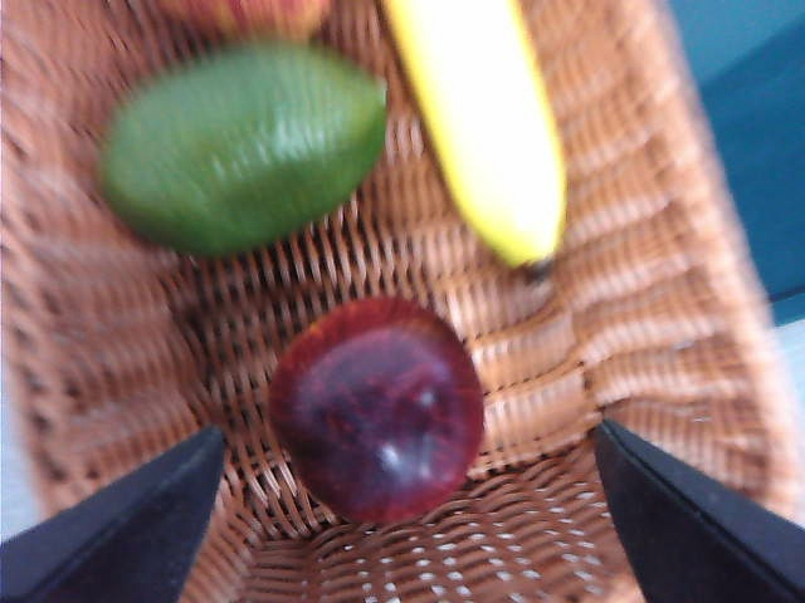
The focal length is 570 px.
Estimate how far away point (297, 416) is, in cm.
14.6
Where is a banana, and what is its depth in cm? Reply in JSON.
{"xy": [484, 126], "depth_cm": 18.0}
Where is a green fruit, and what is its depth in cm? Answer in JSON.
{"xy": [242, 143], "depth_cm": 15.6}
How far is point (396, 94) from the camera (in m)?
0.213
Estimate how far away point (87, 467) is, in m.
0.145
